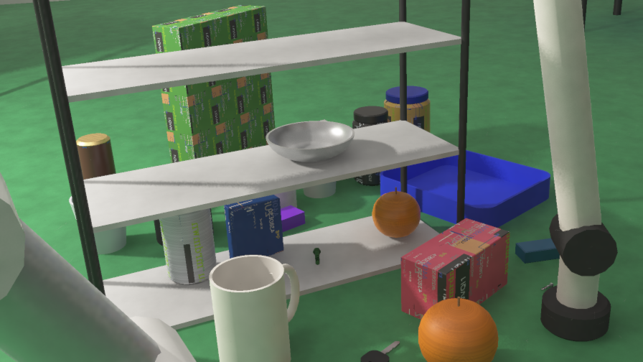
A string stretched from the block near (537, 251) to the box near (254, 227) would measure 38 centimeters.
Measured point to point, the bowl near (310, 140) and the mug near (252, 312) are 33 centimeters apart.
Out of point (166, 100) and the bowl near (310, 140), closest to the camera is the bowl near (310, 140).
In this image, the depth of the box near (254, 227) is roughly 97 centimeters.
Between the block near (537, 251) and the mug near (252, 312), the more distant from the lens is the block.
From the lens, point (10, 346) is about 43 centimeters away.
